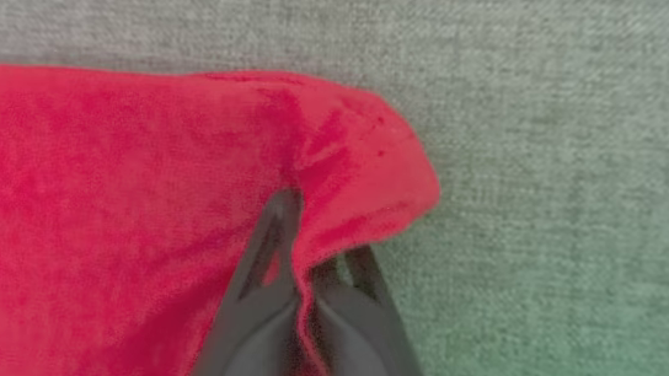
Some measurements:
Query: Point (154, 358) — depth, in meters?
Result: 0.099 meters
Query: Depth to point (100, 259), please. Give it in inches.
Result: 3.9 inches
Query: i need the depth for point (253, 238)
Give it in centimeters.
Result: 8.6 centimeters
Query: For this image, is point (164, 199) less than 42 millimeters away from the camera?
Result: no
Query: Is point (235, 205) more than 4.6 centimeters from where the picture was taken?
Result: yes
